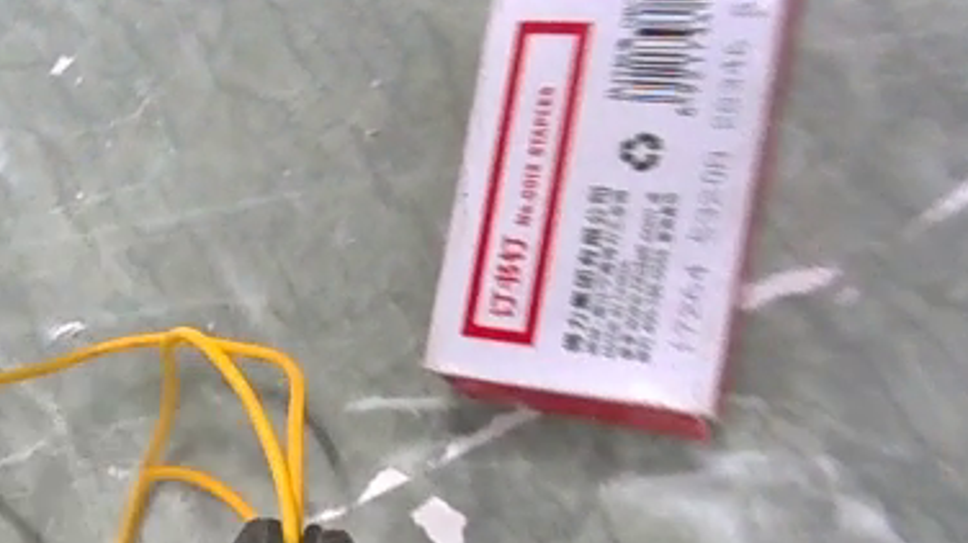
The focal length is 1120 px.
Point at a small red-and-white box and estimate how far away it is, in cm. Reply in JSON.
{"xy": [632, 73], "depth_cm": 14.2}
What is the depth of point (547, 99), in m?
0.146
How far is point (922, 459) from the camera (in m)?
0.141
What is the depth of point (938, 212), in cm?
14.3
